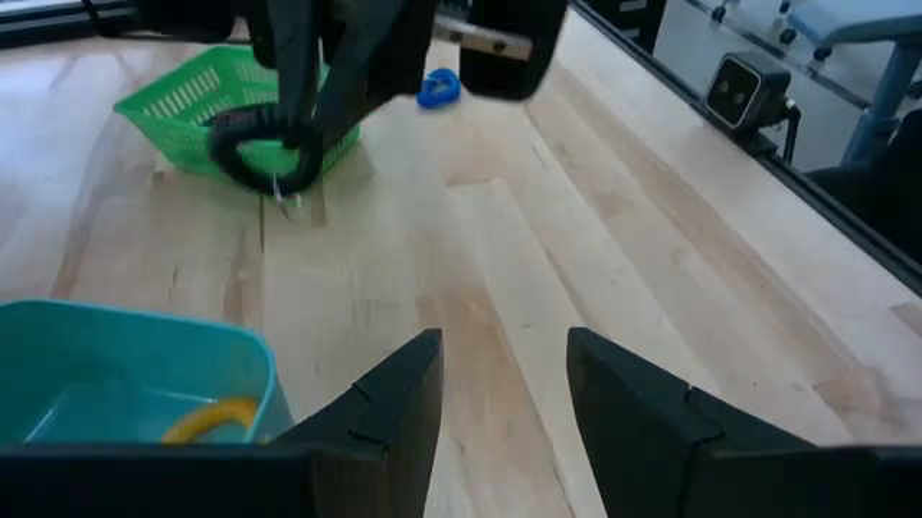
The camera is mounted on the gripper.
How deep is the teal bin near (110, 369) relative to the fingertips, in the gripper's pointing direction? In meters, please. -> 0.103 m from the fingertips.
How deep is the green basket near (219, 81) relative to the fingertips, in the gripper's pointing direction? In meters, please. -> 0.333 m from the fingertips.
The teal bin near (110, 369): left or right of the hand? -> Left, judging by the image.
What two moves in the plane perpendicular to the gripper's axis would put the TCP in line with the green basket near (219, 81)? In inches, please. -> Move the gripper 8.8 in to the left and 2.7 in up.
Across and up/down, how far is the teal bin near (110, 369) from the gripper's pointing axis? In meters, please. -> The alignment correction needed for the teal bin near (110, 369) in the end effector's frame is 0.189 m to the left and 0.074 m down.
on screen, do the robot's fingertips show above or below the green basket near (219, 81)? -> In the frame, the robot's fingertips are below the green basket near (219, 81).
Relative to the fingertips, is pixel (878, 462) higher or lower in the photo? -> In the photo, pixel (878, 462) appears lower than the fingertips.
